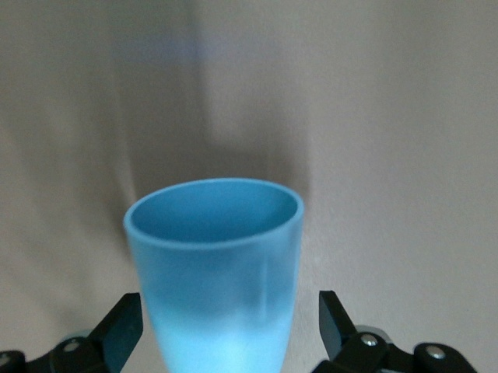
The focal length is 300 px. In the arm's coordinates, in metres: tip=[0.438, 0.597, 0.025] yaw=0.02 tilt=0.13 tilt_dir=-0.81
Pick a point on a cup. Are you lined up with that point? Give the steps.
Cup: pixel (214, 265)
Where the gripper would land: (231, 297)
Error right in the picture: about -0.007 m
Error up in the picture: about 0.041 m
Picture right, in the arm's axes = (cos(yaw), sin(yaw)) = (cos(0.02), sin(0.02)) = (1.000, 0.020)
Picture up, in the arm's axes = (-sin(yaw), cos(yaw)) = (-0.020, 1.000)
Move = error right * picture right + error up * picture up = -0.007 * (1.000, 0.020) + 0.041 * (-0.020, 1.000) = (-0.008, 0.041) m
Goal = tip + move = (0.438, 0.597) + (-0.008, 0.041) = (0.430, 0.638) m
Distance to move = sqrt((-0.008)^2 + 0.041^2) = 0.042 m
Lined up (within 0.02 m)? 0.042 >= 0.02, so no
